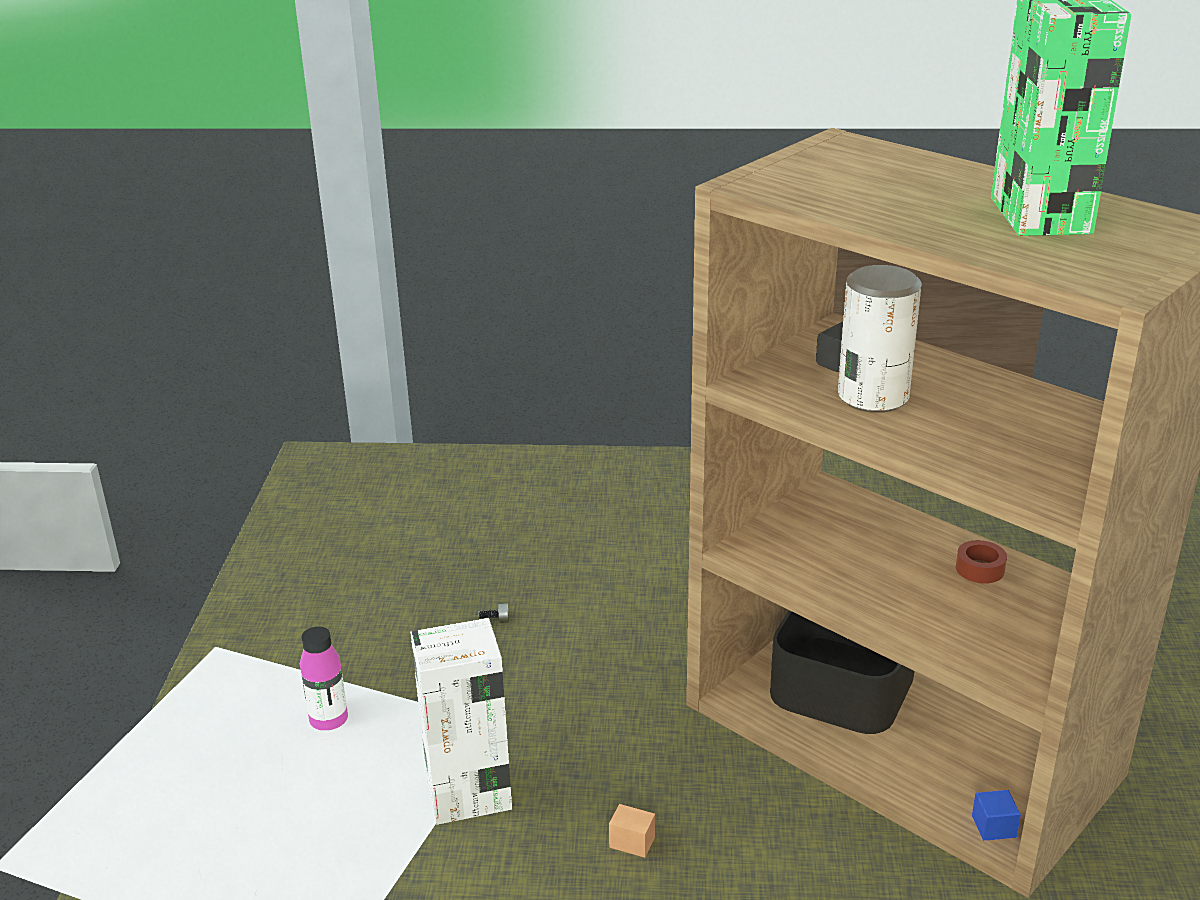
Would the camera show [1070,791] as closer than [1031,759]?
Yes

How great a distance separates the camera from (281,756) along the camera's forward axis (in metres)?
1.492

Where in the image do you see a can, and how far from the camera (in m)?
(878,338), 1.239 m

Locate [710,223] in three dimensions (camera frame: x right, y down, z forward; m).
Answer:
(0.099, -0.203, 1.248)

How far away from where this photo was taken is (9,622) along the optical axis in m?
2.910

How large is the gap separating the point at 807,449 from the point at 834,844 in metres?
0.419

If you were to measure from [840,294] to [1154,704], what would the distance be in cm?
149.0

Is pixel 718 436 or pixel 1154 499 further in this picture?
pixel 718 436

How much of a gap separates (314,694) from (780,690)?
50.3 cm

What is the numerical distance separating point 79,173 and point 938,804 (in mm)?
4770

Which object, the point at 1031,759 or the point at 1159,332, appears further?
the point at 1031,759

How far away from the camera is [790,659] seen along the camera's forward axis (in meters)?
1.478

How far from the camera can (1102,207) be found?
1.181 m

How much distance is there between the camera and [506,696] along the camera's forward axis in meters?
1.569

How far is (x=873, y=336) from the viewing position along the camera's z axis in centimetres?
124.0

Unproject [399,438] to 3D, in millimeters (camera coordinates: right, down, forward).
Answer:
(-451, -26, 3131)

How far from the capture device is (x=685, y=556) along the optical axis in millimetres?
1797

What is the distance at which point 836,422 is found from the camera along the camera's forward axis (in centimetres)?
126.8
